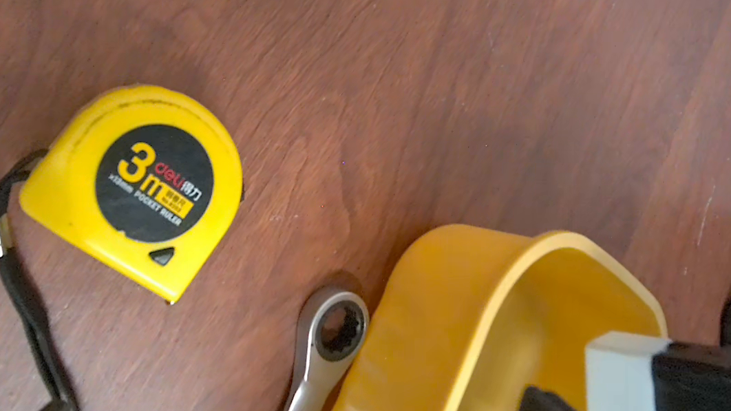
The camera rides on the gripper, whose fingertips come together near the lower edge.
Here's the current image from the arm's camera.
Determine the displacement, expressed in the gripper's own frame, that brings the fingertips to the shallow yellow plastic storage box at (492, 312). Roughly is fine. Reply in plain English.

Move 0.07 m right, 0.04 m down and 0.06 m forward.

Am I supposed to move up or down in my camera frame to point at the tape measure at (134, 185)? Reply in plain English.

Looks like up.

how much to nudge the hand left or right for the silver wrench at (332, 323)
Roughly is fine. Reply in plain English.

About 0.01 m right.

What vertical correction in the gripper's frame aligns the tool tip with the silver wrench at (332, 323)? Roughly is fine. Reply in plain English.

The up/down offset of the silver wrench at (332, 323) from the tool axis, in the gripper's frame, is 0.08 m down.

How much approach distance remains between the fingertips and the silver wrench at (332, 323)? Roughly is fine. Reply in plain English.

0.09 m along the approach axis.

